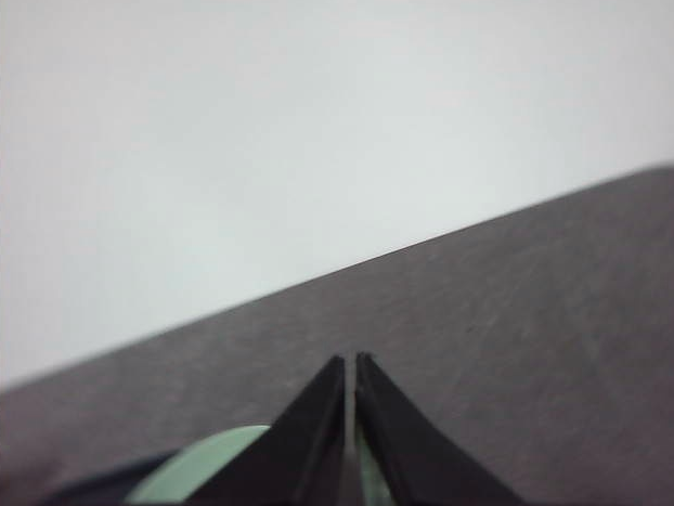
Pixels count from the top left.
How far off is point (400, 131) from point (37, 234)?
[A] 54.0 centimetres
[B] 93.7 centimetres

[A] 54.0 centimetres

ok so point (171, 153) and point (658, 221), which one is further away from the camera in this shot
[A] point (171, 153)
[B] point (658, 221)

[A] point (171, 153)

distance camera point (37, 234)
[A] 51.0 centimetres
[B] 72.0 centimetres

[B] 72.0 centimetres

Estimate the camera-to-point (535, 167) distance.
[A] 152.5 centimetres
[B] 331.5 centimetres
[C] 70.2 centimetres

[C] 70.2 centimetres

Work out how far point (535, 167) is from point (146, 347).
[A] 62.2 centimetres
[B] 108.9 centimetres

[A] 62.2 centimetres

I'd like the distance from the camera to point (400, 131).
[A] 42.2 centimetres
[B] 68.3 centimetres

[B] 68.3 centimetres

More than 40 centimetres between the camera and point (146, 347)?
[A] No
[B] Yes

[B] Yes

